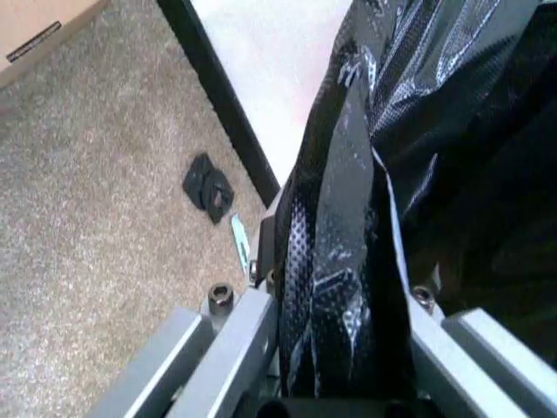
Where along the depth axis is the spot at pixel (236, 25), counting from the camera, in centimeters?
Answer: 35.6 cm
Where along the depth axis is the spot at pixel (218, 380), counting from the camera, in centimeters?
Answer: 6.2 cm
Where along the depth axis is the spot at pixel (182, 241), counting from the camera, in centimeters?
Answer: 40.0 cm
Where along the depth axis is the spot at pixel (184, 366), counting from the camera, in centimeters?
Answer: 7.3 cm
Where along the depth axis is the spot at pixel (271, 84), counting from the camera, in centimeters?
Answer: 38.5 cm
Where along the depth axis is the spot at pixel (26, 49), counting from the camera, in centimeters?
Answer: 22.7 cm
